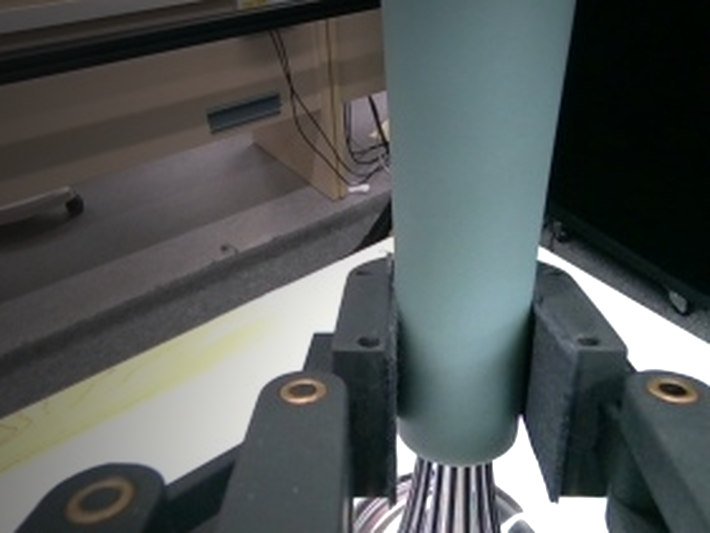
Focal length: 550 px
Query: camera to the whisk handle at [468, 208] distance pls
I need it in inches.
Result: 3.0
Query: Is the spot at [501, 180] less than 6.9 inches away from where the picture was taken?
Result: yes
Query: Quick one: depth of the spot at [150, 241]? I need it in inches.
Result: 68.2
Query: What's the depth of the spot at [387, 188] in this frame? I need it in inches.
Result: 76.0
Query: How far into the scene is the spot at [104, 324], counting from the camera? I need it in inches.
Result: 58.3
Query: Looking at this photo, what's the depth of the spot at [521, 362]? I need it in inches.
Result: 3.6
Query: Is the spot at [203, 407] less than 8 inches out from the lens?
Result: no
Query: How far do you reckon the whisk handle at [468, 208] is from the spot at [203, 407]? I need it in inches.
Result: 16.4
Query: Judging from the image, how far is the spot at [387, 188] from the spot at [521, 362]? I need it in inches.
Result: 73.4
